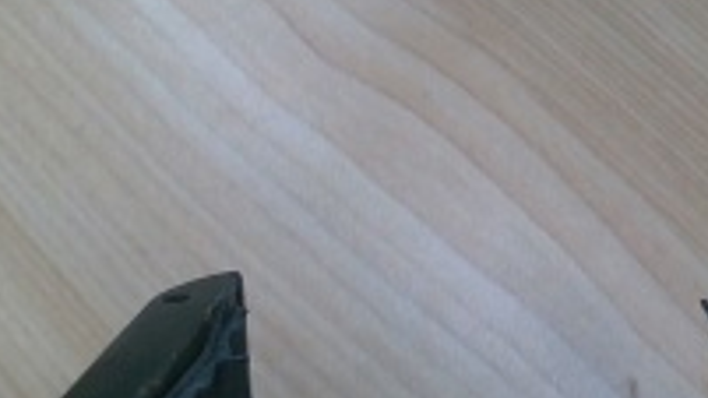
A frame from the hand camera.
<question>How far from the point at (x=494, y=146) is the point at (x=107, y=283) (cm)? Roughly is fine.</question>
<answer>8 centimeters</answer>
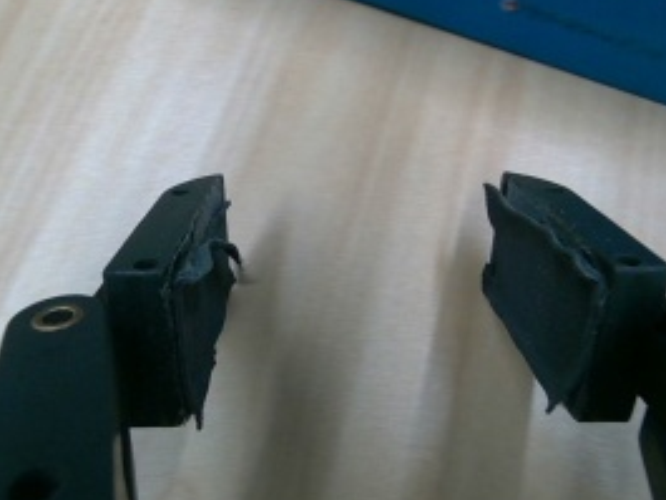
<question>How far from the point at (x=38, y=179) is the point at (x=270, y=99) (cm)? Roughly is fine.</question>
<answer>5 centimeters</answer>
